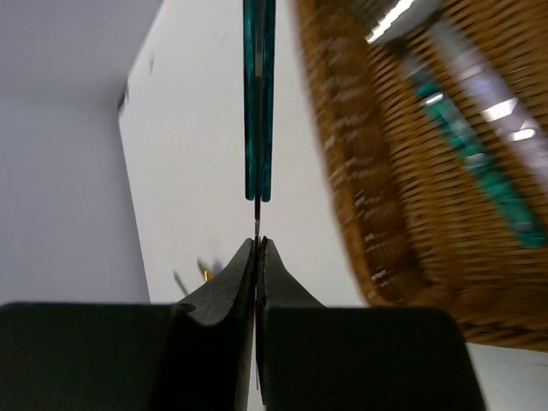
Question: Say which is more distant from the camera: the green-handled knife at <258, 103> or the point at <442, 37>.
Answer: the point at <442, 37>

Question: What's the camera depth reading for the point at <520, 199>?
Answer: 18.4cm

Question: How far does the camera sit from the point at <191, 150>?
Answer: 52.6cm

Question: I'm wondering how far the green-handled knife at <258, 103> is from the point at <442, 37>.
Answer: 17.0cm

Question: At what distance from the camera does the point at <517, 161> appear?
Answer: 18.3cm

